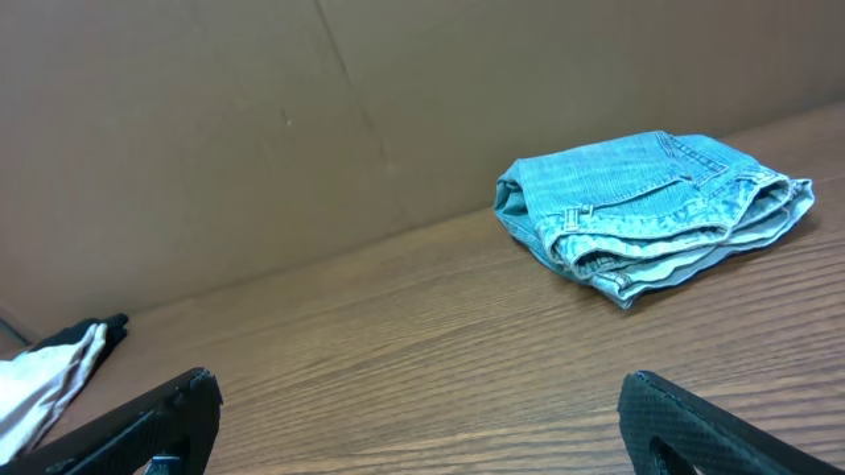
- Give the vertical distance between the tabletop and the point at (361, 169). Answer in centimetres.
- 11.7 cm
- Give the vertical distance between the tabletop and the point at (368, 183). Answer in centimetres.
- 9.5 cm
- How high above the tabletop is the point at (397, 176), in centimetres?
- 9.0 cm
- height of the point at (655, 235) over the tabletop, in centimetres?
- 4.3 cm
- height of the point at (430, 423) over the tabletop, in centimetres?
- 0.0 cm
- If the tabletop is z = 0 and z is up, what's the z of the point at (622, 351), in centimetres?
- 0.0 cm
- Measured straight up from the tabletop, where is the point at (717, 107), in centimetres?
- 4.0 cm
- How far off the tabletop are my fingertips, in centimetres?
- 18.6 cm
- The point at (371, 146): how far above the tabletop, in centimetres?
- 14.4 cm
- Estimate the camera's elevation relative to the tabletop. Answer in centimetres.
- 25.3 cm
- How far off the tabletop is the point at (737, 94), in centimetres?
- 4.9 cm
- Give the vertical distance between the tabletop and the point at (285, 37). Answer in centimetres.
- 30.7 cm
